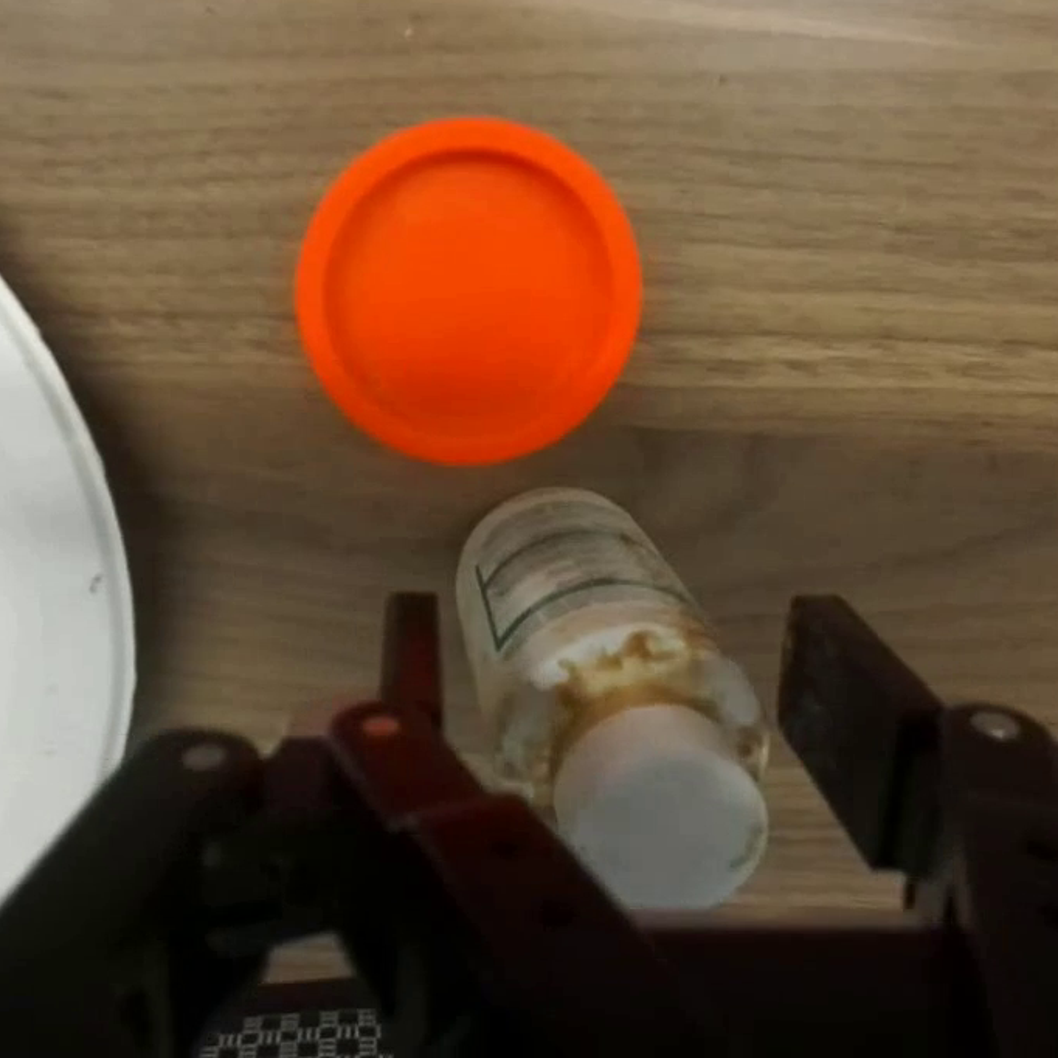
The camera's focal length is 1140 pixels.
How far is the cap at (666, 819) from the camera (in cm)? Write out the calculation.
True span ~ 2.8 cm
Edge pixels: (601, 722), (721, 901)
Span in the image = sqrt((721 - 601)**2 + (901 - 722)**2) = 216 px
Distance from the camera = focal length * true span / span in the image = 1140 * 2.8 / 216 = 14.8 cm
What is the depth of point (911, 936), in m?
0.10
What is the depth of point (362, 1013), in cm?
25.6
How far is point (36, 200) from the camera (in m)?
0.21
